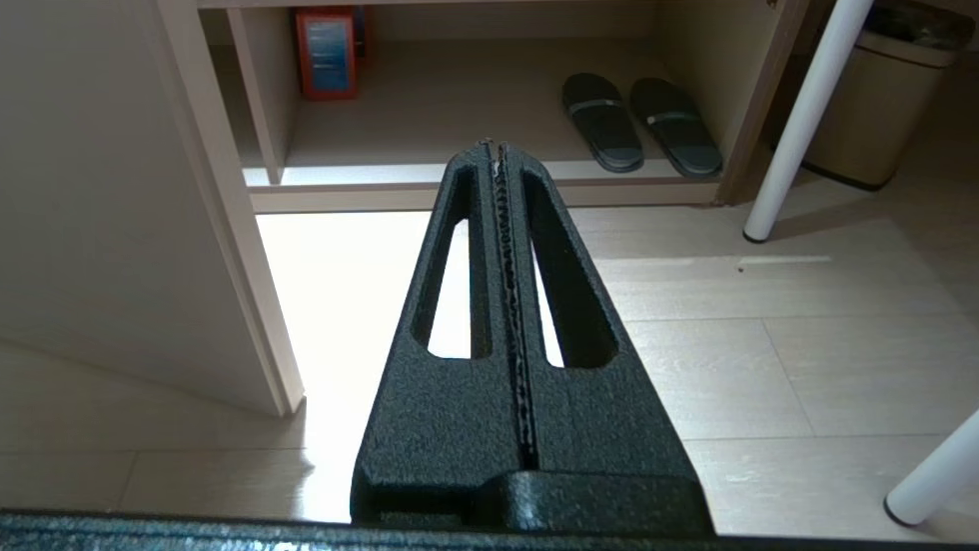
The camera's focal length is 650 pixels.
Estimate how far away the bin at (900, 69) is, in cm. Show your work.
True span ≈ 31.3 cm
Edges: (850, 183), (929, 6)
Span in the image = sqrt((929 - 850)^2 + (183 - 6)^2) = 194 px
Depth = focal length * true span / span in the image = 650 * 31.3 / 194 = 104.9 cm
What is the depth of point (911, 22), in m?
1.011
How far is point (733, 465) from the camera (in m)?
0.788
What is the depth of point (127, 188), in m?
0.623
